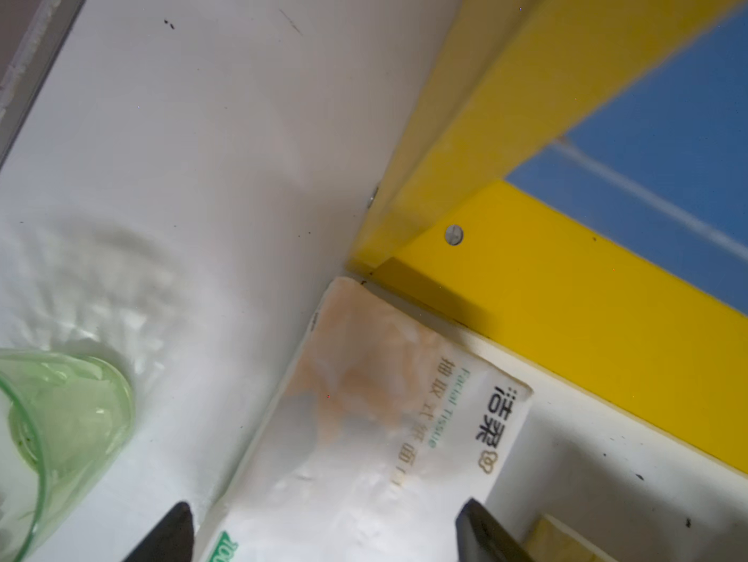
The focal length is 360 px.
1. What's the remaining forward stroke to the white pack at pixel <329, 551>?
18 mm
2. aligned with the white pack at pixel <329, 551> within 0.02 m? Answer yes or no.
no
